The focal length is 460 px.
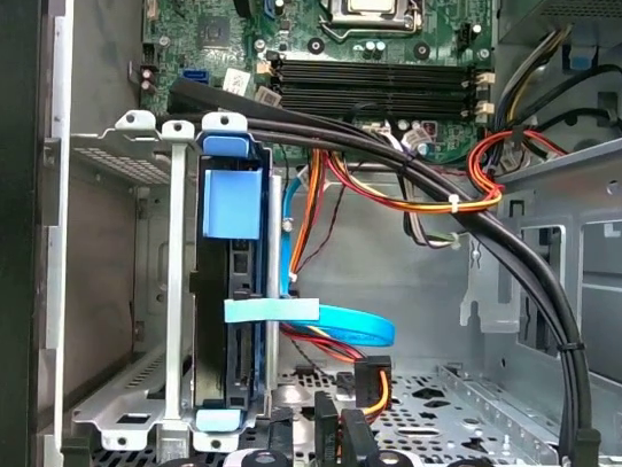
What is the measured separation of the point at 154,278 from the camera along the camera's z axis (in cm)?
32.0

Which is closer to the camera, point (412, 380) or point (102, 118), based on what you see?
point (102, 118)

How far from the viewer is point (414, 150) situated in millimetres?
315

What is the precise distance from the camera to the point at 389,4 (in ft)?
1.053

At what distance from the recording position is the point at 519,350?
0.281m

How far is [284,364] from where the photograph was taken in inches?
12.81

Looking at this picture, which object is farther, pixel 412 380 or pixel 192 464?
pixel 412 380

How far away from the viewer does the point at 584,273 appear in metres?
0.290

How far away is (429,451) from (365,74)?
238mm

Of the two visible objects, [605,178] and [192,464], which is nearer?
[192,464]

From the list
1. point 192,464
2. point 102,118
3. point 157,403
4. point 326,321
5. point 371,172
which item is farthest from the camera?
point 371,172

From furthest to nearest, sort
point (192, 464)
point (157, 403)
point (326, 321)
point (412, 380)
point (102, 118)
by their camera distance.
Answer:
point (412, 380)
point (102, 118)
point (157, 403)
point (326, 321)
point (192, 464)

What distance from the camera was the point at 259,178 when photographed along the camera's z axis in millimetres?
175

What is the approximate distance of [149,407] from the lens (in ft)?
0.629

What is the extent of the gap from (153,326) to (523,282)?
240mm

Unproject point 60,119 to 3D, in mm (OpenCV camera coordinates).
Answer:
(-91, -41, 161)

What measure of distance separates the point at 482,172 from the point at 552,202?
63mm

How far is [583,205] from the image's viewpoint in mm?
226

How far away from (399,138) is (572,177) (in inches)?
4.44

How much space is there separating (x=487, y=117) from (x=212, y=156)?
8.55 inches

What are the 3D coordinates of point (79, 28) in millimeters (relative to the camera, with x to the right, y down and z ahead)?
(-112, -100, 217)

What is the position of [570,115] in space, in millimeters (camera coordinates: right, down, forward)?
(189, -86, 338)

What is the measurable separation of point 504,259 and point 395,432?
0.101 meters
